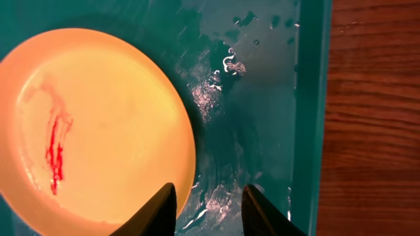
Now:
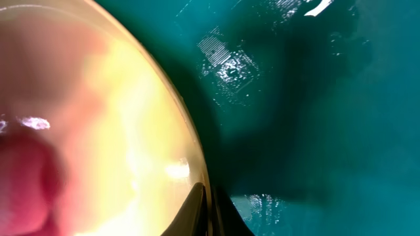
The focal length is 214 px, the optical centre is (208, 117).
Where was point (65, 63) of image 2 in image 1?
[96, 91]
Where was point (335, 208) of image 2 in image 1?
[250, 147]
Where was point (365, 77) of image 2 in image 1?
[245, 79]
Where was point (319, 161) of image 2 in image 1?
[236, 123]
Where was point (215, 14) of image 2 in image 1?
[175, 58]
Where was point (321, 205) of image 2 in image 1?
[243, 147]
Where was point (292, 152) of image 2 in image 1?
[222, 120]
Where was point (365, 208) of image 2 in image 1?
[263, 143]
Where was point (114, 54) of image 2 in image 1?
[125, 83]
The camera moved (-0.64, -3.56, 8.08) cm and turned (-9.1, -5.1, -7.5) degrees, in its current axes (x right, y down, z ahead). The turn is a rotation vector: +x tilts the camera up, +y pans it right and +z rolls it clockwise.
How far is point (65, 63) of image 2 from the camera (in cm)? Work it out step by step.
In image 1: (96, 91)
Lens distortion: small
With the camera's turn undone = (96, 91) rotated by (9.1, 5.1, 7.5) degrees = (122, 44)
Parallax in x = 122 - 65 = 57 px
Pixels from centre = 122 - 208 = -86 px
Depth = (focal length * move right - pixels from centre * move ahead) / parallax = (214 * (-0.64) - (-86) * 8.08) / 57 = (-136.96 - (-694.88)) / 57 = 557.92 / 57 = 9.8 cm
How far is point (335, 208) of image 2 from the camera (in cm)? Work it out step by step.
In image 1: (250, 147)
Lens distortion: small
With the camera's turn undone = (250, 147) rotated by (9.1, 5.1, 7.5) degrees = (267, 120)
Parallax in y = 120 - 208 = -88 px
Pixels from centre = 120 - 117 = 3 px
Depth = (focal length * move down - pixels from centre * move ahead) / parallax = (214 * (-3.56) - 3 * 8.08) / (-88) = (-761.84 - 24.24) / (-88) = -786.08 / (-88) = 8.9 cm
